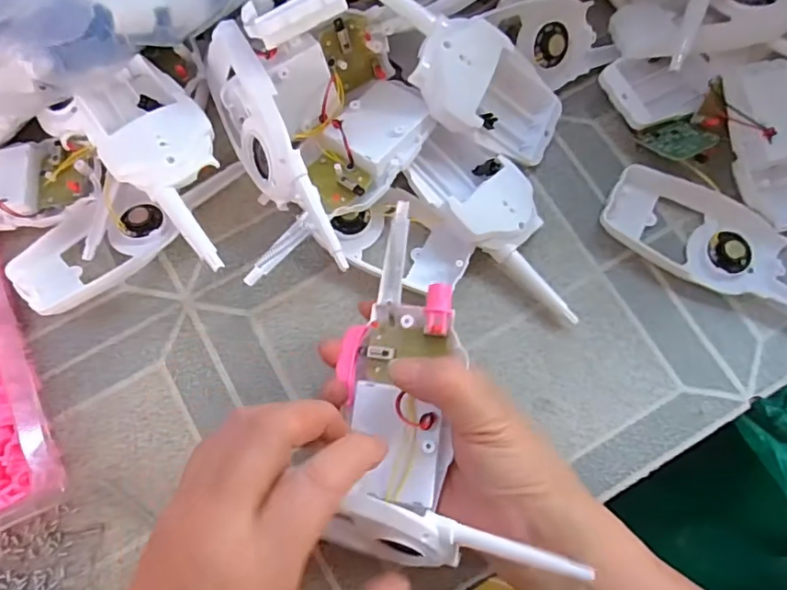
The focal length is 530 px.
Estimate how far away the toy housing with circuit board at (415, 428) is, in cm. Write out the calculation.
Endpoints: (399, 200), (589, 580)
True size ≈ 22.2 cm
Size in pixels = sqrt((589 - 399)^2 + (580 - 200)^2) = 425 px
Distance = focal length * true size / size in pixels = 530 * 22.2 / 425 = 27.7 cm
